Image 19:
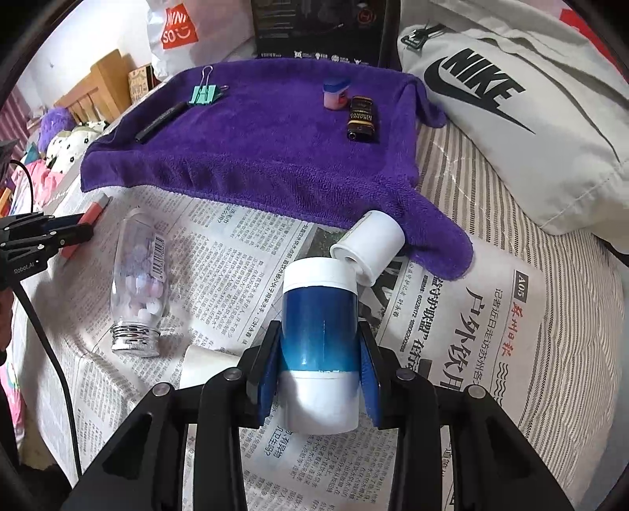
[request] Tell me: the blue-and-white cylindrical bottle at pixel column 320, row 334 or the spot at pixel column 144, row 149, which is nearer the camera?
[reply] the blue-and-white cylindrical bottle at pixel column 320, row 334
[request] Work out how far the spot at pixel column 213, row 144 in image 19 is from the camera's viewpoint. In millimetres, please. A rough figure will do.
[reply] roughly 186 millimetres
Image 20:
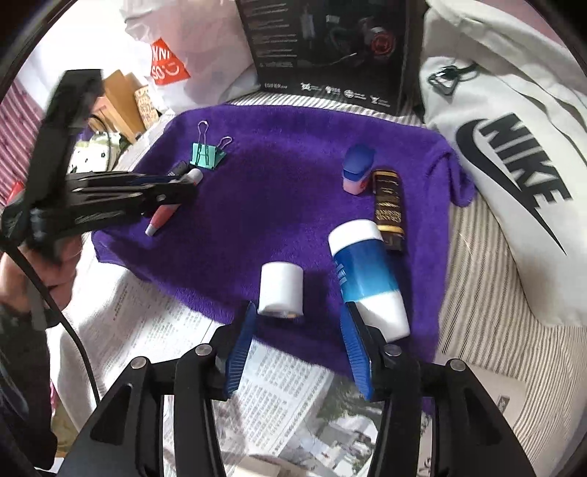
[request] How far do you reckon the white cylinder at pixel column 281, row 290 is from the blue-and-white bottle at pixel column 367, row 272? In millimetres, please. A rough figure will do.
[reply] roughly 52 millimetres
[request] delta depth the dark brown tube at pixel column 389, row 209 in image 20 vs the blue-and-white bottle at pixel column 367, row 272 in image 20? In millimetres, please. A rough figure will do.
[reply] roughly 41 millimetres
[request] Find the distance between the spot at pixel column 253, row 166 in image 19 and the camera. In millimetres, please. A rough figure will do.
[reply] roughly 126 millimetres
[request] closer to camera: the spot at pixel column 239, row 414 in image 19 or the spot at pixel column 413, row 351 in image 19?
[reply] the spot at pixel column 239, row 414 in image 19
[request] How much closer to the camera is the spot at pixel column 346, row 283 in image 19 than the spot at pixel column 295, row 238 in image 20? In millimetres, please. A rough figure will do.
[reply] 74 millimetres
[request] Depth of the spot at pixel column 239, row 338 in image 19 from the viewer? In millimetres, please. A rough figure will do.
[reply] roughly 124 millimetres
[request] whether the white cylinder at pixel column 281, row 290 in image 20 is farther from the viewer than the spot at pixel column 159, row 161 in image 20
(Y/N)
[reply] N
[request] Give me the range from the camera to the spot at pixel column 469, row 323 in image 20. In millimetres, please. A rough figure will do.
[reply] roughly 133 millimetres
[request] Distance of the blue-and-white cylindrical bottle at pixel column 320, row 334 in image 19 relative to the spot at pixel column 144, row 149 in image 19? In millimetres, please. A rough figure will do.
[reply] roughly 275 millimetres
